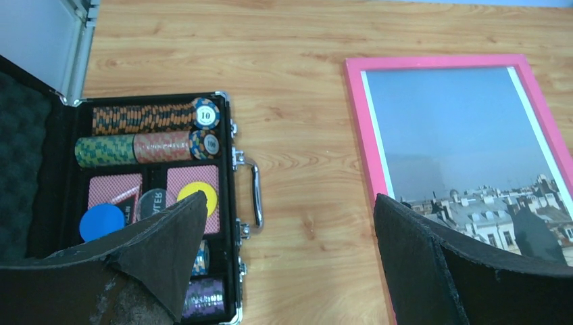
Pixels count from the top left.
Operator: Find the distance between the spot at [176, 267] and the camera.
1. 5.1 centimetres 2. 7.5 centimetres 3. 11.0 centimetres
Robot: 3.
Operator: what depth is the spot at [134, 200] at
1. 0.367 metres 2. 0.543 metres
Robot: 1.
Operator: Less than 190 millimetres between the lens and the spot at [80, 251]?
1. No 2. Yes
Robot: 2.
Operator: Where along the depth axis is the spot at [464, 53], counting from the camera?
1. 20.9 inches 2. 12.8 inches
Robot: 1.
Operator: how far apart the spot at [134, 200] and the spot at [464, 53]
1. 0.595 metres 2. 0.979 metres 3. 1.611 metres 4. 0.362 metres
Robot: 1.
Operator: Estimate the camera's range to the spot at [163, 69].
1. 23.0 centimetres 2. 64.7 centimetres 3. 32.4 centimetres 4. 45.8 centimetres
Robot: 4.
